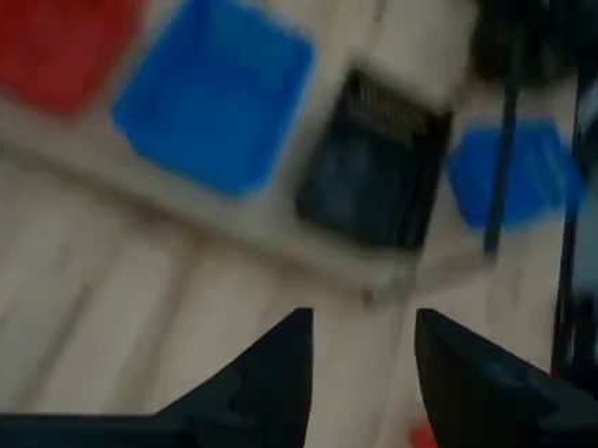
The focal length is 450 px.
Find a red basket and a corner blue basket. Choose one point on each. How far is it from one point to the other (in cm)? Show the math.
Red basket: pixel (41, 48), depth ~ 35.0 cm
Corner blue basket: pixel (207, 103), depth ~ 38.9 cm
Offset across the image ~ 12.5 cm
Depth offset = 38.9 - 35.0 = 3.9 cm
Distance = sqrt(offset across the image**2 + depth offset**2) = sqrt(12.5**2 + 3.9**2) = 13.1 cm
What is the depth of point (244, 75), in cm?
41.0
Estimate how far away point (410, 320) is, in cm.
46.1
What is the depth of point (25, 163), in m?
0.365
